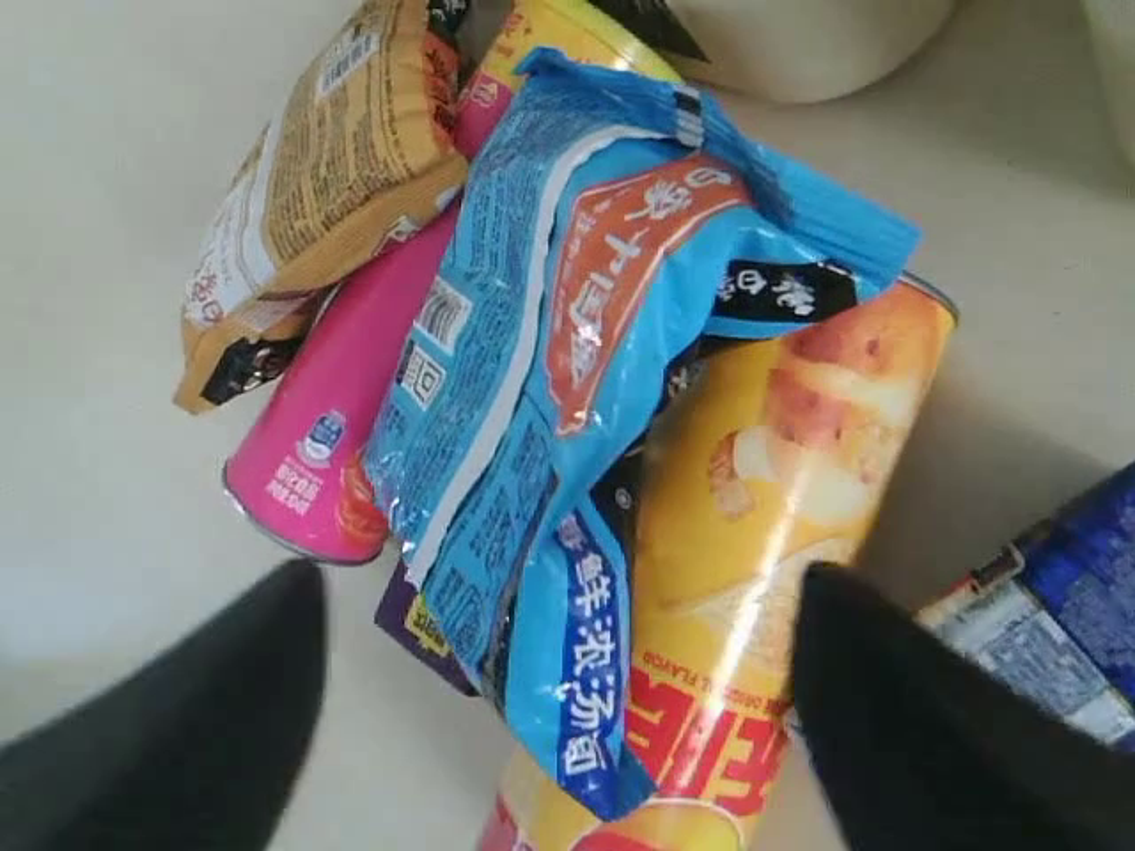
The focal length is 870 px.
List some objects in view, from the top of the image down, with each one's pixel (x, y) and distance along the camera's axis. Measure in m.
white cup: [1125, 50], 0.178 m
white cup: [777, 50], 0.265 m
brown snack packet: [360, 156], 0.290 m
blue snack packet: [603, 218], 0.180 m
orange chip canister: [777, 458], 0.209 m
dark purple packet: [401, 612], 0.306 m
dark blue package: [1052, 616], 0.186 m

